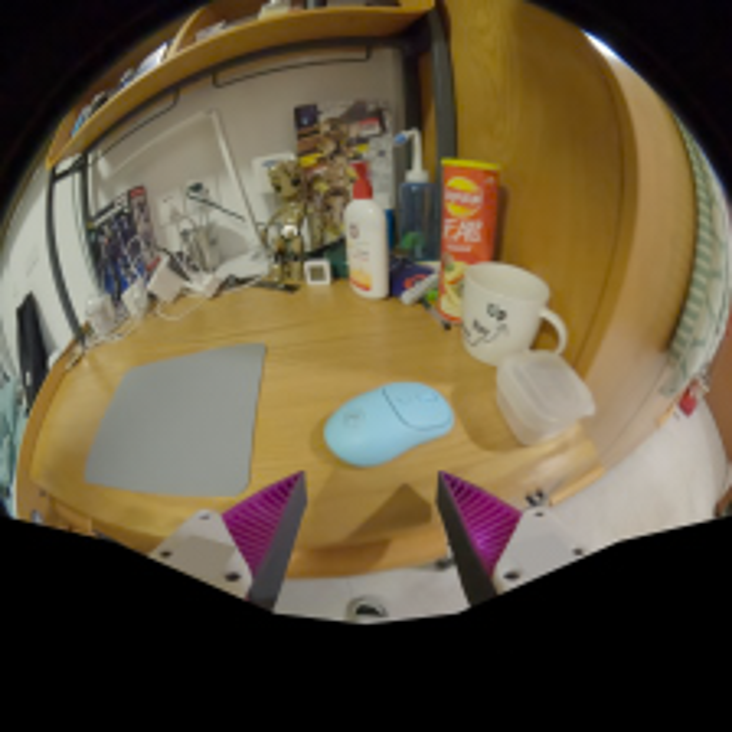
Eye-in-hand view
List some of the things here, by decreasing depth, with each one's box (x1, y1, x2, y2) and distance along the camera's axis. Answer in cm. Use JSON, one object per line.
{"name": "gold robot figurine", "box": [268, 160, 307, 281], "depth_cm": 47.4}
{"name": "small white square clock", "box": [304, 258, 333, 284], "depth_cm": 46.2}
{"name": "blue pump bottle", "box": [395, 131, 441, 261], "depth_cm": 41.0}
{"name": "white bottle with red pump", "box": [343, 163, 389, 301], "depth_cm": 34.2}
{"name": "gray mouse pad", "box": [85, 343, 265, 497], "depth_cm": 25.3}
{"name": "red chips canister", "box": [438, 160, 500, 324], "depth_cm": 25.2}
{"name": "white mug", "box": [461, 261, 569, 366], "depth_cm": 23.9}
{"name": "light blue computer mouse", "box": [324, 382, 454, 467], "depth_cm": 21.5}
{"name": "clear plastic container", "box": [497, 350, 595, 444], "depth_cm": 20.6}

